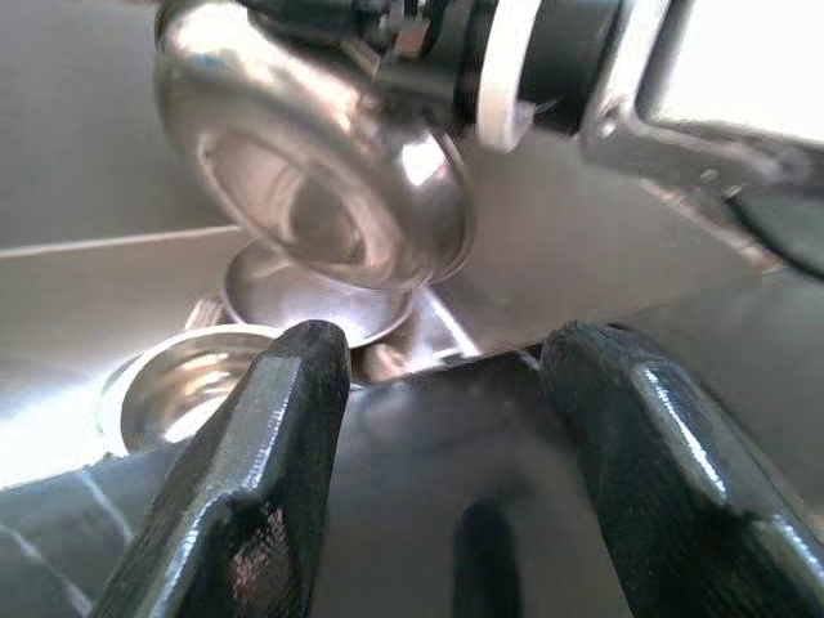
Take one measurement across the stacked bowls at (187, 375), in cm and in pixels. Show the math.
Actual size ≈ 12.9 cm
Endpoints: (103, 446), (249, 324)
Size in the image = √((249 − 103)² + (446 − 324)²) = 190 px
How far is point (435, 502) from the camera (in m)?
0.112
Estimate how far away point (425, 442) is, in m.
0.124
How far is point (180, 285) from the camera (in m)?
0.476
